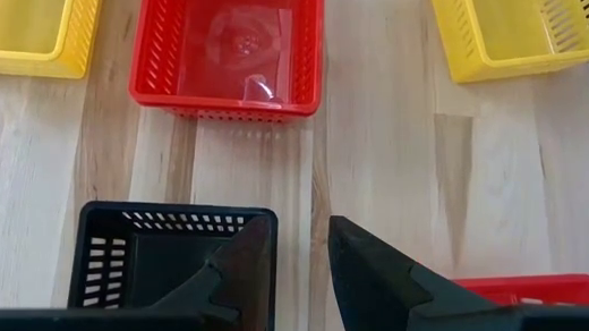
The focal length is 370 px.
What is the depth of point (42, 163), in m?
0.271
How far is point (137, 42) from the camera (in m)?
0.223
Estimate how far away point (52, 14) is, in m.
0.296
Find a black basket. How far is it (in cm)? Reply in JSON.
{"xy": [147, 243], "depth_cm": 26.0}
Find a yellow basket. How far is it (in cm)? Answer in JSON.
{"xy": [1, 16], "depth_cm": 29.3}
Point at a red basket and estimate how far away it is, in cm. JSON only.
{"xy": [228, 65], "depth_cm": 29.1}
